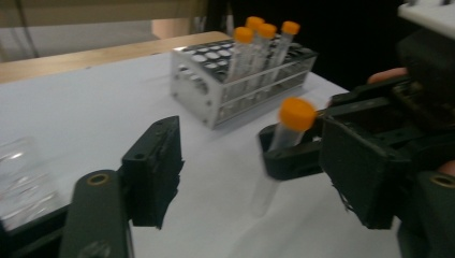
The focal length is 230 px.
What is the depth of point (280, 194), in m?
0.26
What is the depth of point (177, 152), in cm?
9.5
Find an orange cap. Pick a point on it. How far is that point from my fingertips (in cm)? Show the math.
Where the fingertips would meet: at (248, 133), depth ≈ 11.2 cm
Orange cap: at (297, 111), depth ≈ 13.8 cm
Ahead = object depth - fingertip depth = 13.8 - 11.2 = 2.6 cm
Right of the fingertips ≈ 3.2 cm
Down from the fingertips ≈ -1.2 cm
Straight-line distance = √(ahead² + right² + down²) = √(2.6² + 3.2² + (-1.2)²) = 4.3 cm
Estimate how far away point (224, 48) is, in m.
0.35
